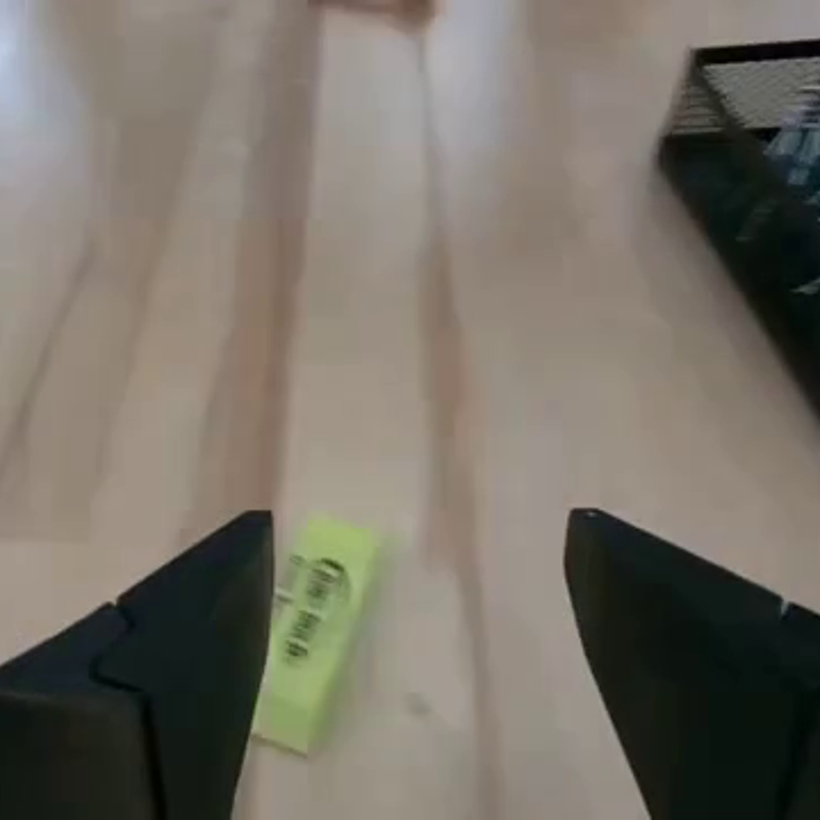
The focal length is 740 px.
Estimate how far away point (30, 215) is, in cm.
25.4
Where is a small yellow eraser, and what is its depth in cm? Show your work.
Position in the image: (335, 554)
Endpoints: (273, 744), (346, 525)
Size in the image = sqrt((346 - 273)^2 + (744 - 525)^2) = 231 px
True size: about 5.0 cm
Depth = focal length * true size / size in the image = 740 * 5.0 / 231 = 16.0 cm
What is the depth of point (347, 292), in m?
0.228
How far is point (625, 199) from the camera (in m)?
0.255
